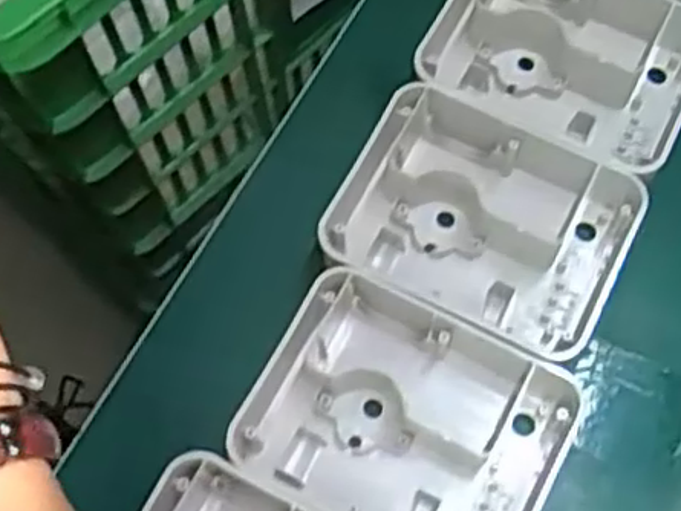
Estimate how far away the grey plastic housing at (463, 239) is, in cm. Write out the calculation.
Endpoints: (354, 163), (615, 282)
Actual span ≈ 13.5 cm
Span in the image = sqrt((615 - 354)^2 + (282 - 163)^2) = 287 px
Focal length ≈ 960 px
Distance from the camera = focal length * actual span / span in the image = 960 * 13.5 / 287 = 45.2 cm
